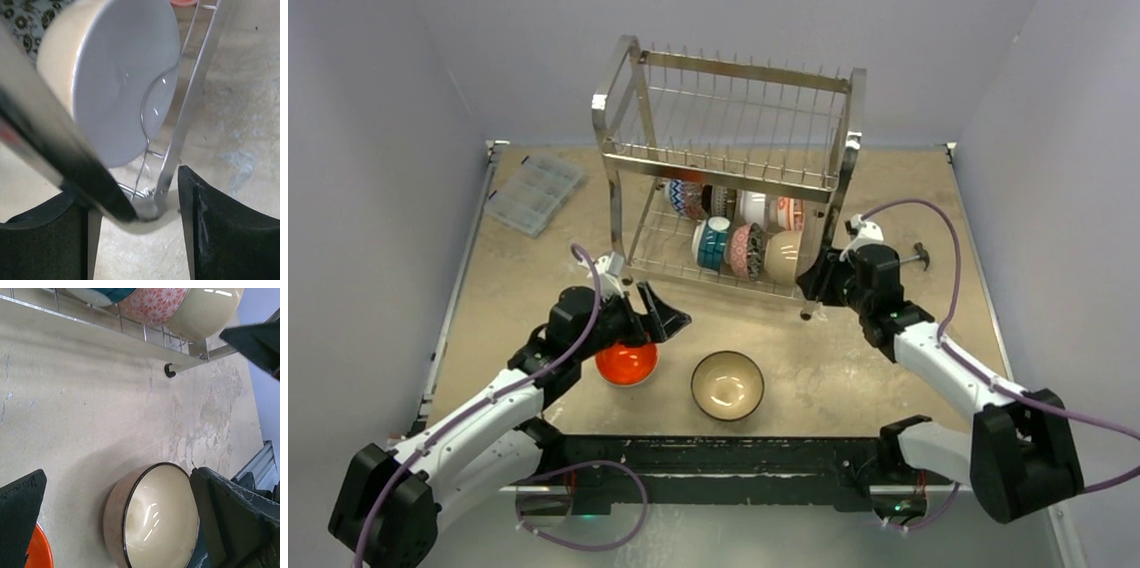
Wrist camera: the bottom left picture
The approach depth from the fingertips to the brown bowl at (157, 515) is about 5.5 centimetres.
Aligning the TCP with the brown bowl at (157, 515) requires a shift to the right.
